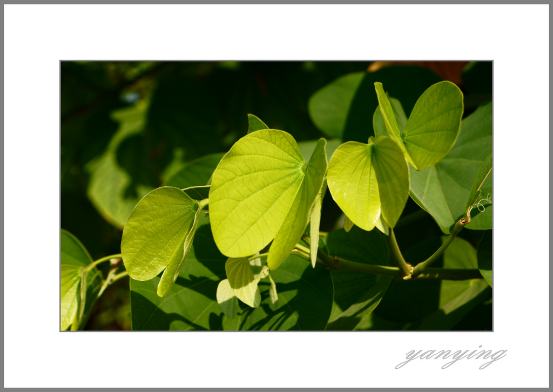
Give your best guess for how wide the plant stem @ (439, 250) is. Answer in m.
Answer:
0.004 metres
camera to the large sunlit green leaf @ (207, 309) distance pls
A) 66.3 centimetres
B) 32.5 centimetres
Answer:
B)
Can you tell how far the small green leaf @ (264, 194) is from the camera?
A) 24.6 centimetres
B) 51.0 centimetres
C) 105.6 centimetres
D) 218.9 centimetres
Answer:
A)
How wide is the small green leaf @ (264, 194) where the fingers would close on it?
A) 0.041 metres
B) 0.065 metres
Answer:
B)
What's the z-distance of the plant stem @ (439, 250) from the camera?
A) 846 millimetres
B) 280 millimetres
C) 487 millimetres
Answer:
B)
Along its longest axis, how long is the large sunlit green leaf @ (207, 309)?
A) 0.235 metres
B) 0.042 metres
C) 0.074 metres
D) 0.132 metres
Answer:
D)
